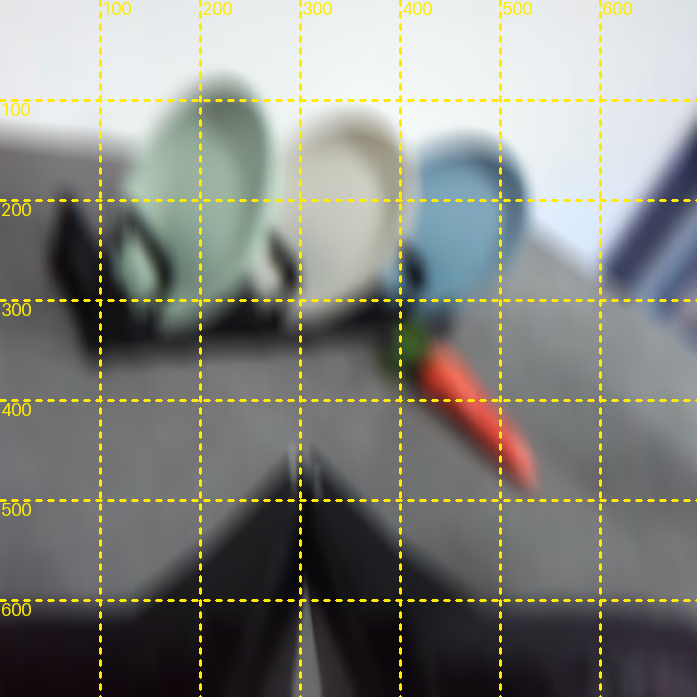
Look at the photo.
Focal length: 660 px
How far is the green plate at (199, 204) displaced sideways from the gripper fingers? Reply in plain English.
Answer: 3.4 inches to the left to line up with the green plate at (199, 204).
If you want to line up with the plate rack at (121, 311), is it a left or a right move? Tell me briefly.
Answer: Left.
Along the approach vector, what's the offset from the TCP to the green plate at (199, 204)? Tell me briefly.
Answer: Roughly 17.3 inches ahead of the tips.
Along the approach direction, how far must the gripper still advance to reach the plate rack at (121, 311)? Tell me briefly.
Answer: Roughly 14.3 inches ahead of the tips.
